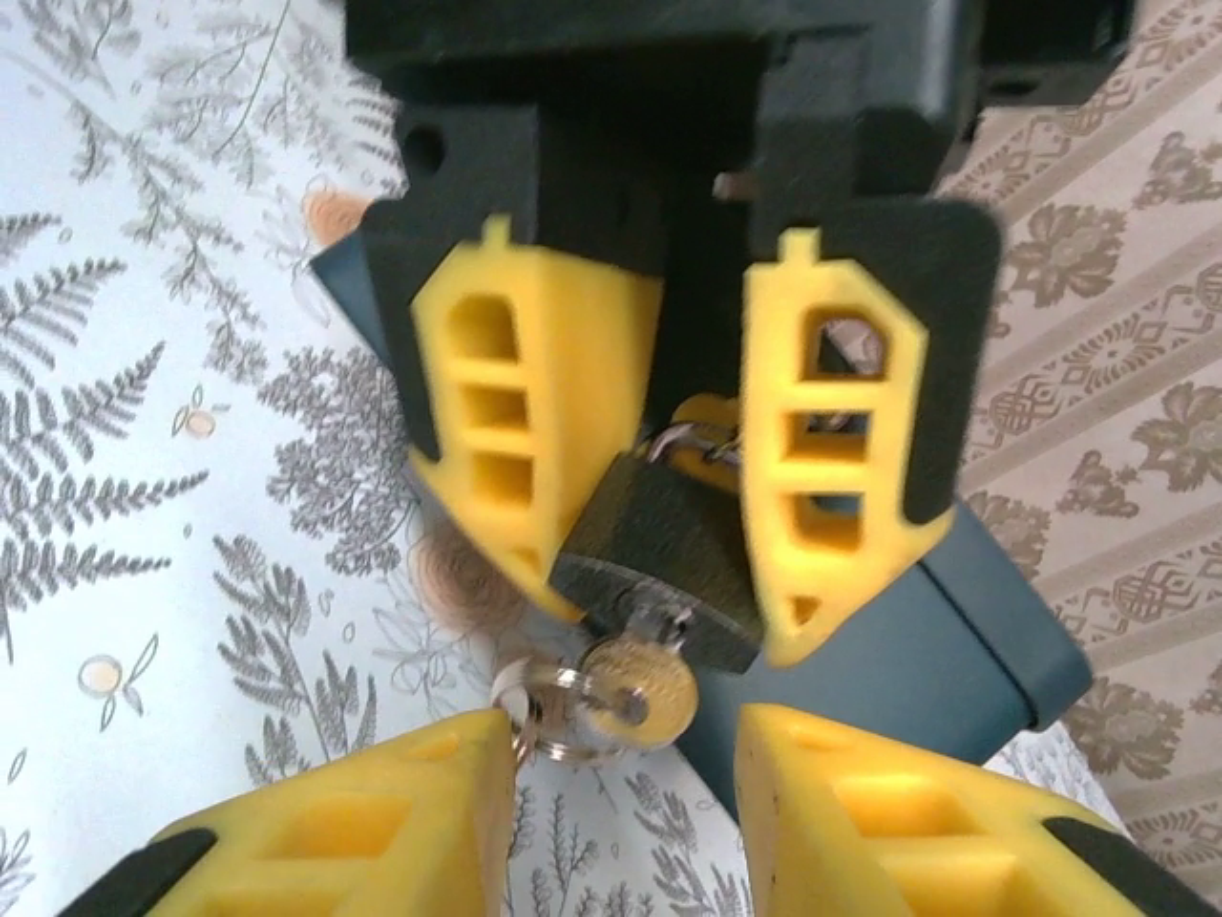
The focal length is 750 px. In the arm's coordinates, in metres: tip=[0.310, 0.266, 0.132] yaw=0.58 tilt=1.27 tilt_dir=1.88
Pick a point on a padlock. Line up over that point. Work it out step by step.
Padlock: pixel (650, 554)
Spot straight below the gripper: (277, 906)
Gap right in the image ≈ 0.001 m
Gap up in the image ≈ 0.025 m
Image right, in the arm's axes = (cos(yaw), sin(yaw)) = (cos(0.58), sin(0.58)) = (0.836, 0.548)
Image up, in the arm's axes = (-sin(yaw), cos(yaw)) = (-0.548, 0.836)
Move = gap right * image right + gap up * image up = 0.001 * (0.836, 0.548) + 0.025 * (-0.548, 0.836) = (-0.013, 0.021) m
New position = tip + move = (0.310, 0.266) + (-0.013, 0.021) = (0.297, 0.287) m
Length of the move = sqrt((-0.013)^2 + 0.021^2) = 0.025 m
Already lined up (within 0.02 m)? 0.025 >= 0.02, so no
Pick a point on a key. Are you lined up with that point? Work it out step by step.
Key: pixel (646, 698)
Spot straight below the gripper: (277, 906)
Gap right in the image ≈ 0.004 m
Gap up in the image ≈ 0.007 m
Image right, in the arm's axes = (cos(yaw), sin(yaw)) = (cos(0.58), sin(0.58)) = (0.836, 0.548)
Image up, in the arm's axes = (-sin(yaw), cos(yaw)) = (-0.548, 0.836)
Move = gap right * image right + gap up * image up = 0.004 * (0.836, 0.548) + 0.007 * (-0.548, 0.836) = (0.000, 0.008) m
New position = tip + move = (0.310, 0.266) + (0.000, 0.008) = (0.310, 0.274) m
Length of the move = sqrt(0.000^2 + 0.008^2) = 0.008 m
Lined up (within 0.02 m)? 0.008 < 0.02, so yes
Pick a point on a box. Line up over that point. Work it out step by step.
Box: pixel (993, 650)
Spot straight below the gripper: (277, 906)
Gap right in the image ≈ 0.082 m
Gap up in the image ≈ 0.032 m
Image right, in the arm's axes = (cos(yaw), sin(yaw)) = (cos(0.58), sin(0.58)) = (0.836, 0.548)
Image up, in the arm's axes = (-sin(yaw), cos(yaw)) = (-0.548, 0.836)
Move = gap right * image right + gap up * image up = 0.082 * (0.836, 0.548) + 0.032 * (-0.548, 0.836) = (0.051, 0.072) m
New position = tip + move = (0.310, 0.266) + (0.051, 0.072) = (0.361, 0.338) m
Length of the move = sqrt(0.051^2 + 0.072^2) = 0.088 m
Already lined up (within 0.02 m)? 0.088 >= 0.02, so no
